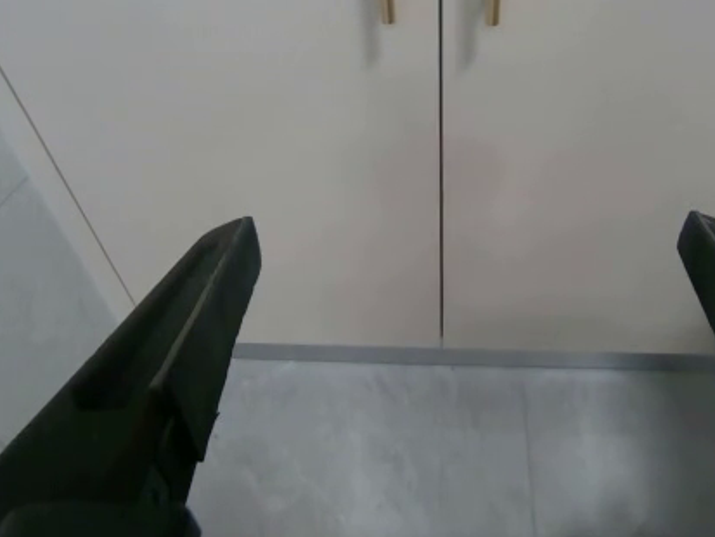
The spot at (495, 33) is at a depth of 42.8 cm.
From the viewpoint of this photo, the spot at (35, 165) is 59.0 cm away.
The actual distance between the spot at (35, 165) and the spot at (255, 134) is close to 22.5 cm.
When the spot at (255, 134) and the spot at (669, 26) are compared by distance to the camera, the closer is the spot at (669, 26).
